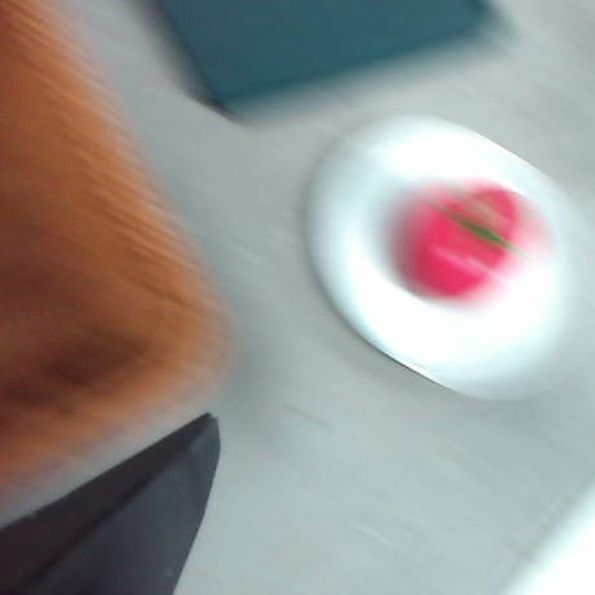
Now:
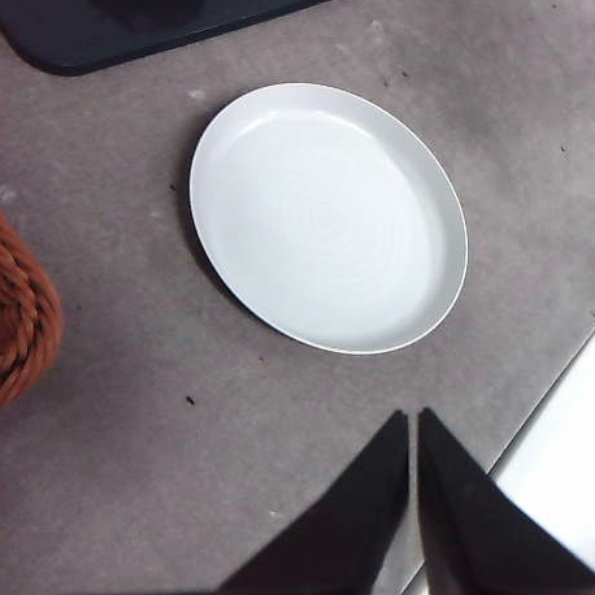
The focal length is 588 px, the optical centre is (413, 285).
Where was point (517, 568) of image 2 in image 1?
on the gripper
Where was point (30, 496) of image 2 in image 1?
hidden
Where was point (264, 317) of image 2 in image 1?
[380, 345]
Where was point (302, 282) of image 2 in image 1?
[415, 313]
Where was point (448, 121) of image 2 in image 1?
[563, 160]
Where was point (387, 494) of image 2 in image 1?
on the gripper
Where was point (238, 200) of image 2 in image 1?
[362, 231]
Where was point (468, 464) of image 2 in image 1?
on the gripper
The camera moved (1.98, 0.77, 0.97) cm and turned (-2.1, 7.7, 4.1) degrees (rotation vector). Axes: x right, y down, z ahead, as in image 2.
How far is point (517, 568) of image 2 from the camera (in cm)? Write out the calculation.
Match in image 1: it moves with the camera, so can't triangulate
Estimated depth ~ 7.0 cm
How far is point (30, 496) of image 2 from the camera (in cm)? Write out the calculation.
Match in image 1: hidden, so can't triangulate
Estimated depth ~ 25.8 cm
